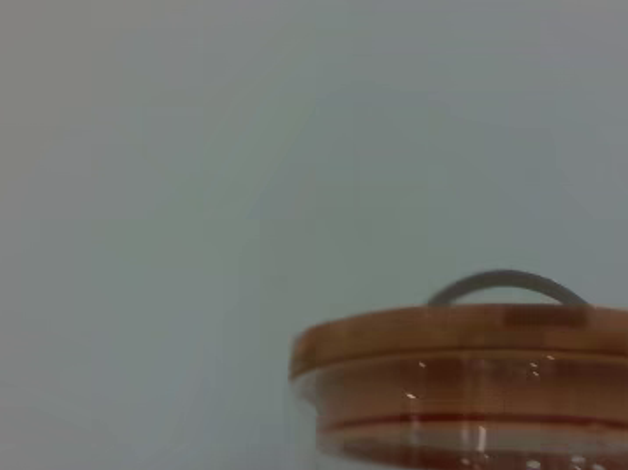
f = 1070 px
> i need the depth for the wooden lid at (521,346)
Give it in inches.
11.1in
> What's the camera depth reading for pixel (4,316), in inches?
17.0in
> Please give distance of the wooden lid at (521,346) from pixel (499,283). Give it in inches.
7.8in
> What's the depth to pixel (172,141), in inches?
18.5in
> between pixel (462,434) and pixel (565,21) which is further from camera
pixel (565,21)
